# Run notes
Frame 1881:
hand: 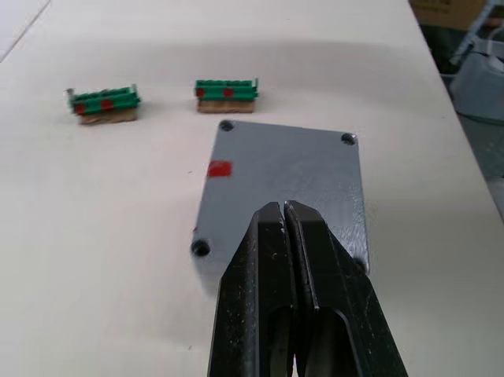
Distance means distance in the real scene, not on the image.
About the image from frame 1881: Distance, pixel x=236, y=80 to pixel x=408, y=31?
About 0.199 m apart.
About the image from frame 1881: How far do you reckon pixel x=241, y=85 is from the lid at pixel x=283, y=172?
Just about 0.122 m.
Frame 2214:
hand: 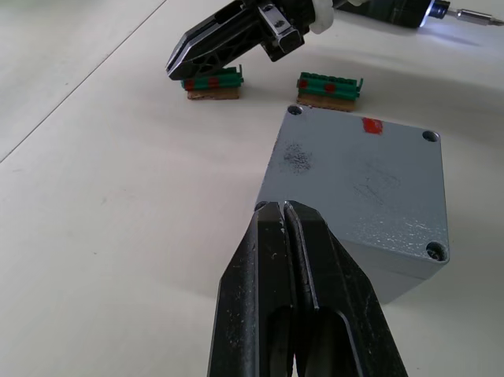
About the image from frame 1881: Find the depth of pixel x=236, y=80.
About 0.266 m from the camera.
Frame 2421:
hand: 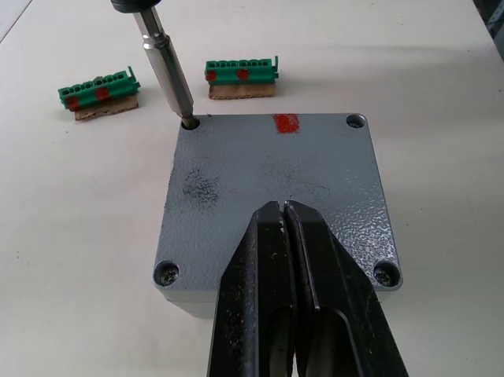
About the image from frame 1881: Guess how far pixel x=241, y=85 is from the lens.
Its depth is about 0.239 m.
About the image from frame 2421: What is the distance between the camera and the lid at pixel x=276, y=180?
0.109 m, roughly.
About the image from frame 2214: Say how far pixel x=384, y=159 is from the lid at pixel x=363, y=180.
They're about 0.017 m apart.
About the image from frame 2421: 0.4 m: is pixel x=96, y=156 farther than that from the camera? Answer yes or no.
no
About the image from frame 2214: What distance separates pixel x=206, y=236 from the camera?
0.181 m from the camera.
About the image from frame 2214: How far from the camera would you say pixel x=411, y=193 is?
I'd estimate 0.131 m.
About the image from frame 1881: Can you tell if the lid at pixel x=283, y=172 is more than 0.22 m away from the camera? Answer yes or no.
no
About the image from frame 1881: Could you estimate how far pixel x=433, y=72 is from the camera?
Roughly 0.287 m.
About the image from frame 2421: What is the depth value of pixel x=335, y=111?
Looks like 0.203 m.
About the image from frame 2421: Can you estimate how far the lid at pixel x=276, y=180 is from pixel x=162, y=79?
Straight line: 0.054 m.
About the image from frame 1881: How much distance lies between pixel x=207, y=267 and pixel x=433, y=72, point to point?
0.286 m or so.
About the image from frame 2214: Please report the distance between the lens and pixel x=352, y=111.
It's 0.242 m away.
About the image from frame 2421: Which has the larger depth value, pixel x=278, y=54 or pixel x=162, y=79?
Probably pixel x=278, y=54.
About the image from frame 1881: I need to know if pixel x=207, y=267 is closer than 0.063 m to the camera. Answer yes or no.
no
